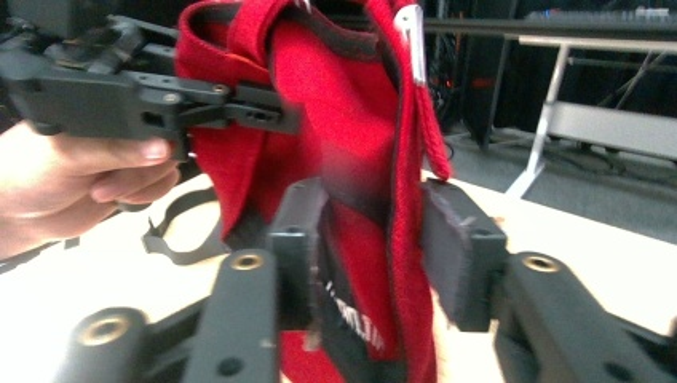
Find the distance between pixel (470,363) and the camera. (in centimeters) Looks like 35.2 cm.
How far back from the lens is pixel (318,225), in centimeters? Its depth is about 7.9 cm.
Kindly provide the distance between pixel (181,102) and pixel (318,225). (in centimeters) Roughly 9.9 cm in a straight line.
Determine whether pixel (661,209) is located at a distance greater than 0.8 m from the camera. Yep
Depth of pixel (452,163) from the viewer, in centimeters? 191.8 cm, roughly.
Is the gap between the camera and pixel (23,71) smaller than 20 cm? Yep
